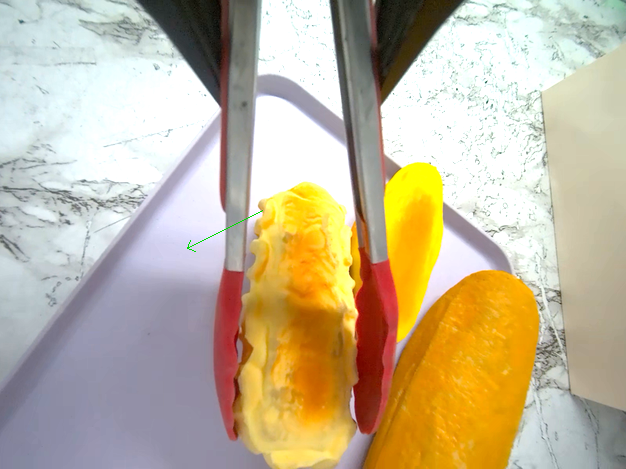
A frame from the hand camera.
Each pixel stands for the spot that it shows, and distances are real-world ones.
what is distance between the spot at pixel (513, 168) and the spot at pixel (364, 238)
0.262 m.

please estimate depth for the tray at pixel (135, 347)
0.154 m.

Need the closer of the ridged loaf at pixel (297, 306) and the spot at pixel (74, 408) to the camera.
The ridged loaf at pixel (297, 306).

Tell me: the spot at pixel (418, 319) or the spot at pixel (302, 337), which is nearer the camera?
The spot at pixel (302, 337).

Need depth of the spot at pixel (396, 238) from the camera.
0.168 m.

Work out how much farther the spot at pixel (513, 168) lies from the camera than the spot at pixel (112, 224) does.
0.103 m.

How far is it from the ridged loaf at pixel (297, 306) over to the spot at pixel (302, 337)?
0.012 m.

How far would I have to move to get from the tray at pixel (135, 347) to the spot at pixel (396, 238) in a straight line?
0.174 m.

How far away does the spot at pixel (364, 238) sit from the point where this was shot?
0.082 m.

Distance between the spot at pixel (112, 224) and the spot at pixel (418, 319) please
0.228 m.

